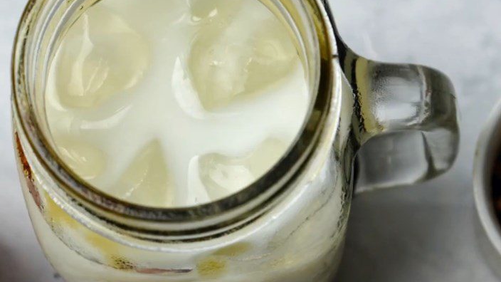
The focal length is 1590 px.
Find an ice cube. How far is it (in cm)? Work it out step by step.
Pixel: (240, 55)
Endpoints: (196, 88), (282, 24)
Apparent size = sqrt((282 - 196)^2 + (88 - 24)^2) = 107 px
Actual size ≈ 2.6 cm
Distance from the camera = focal length * actual size / apparent size = 1590 * 2.6 / 107 = 38.6 cm
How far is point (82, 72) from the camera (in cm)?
38.5
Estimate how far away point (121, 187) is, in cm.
37.4
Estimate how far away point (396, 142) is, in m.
0.43
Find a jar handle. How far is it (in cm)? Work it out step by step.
Pixel: (401, 122)
Endpoints: (388, 63), (413, 183)
Apparent size = sqrt((413 - 388)^2 + (183 - 63)^2) = 123 px
Actual size ≈ 3.0 cm
Distance from the camera = focal length * actual size / apparent size = 1590 * 3.0 / 123 = 38.8 cm
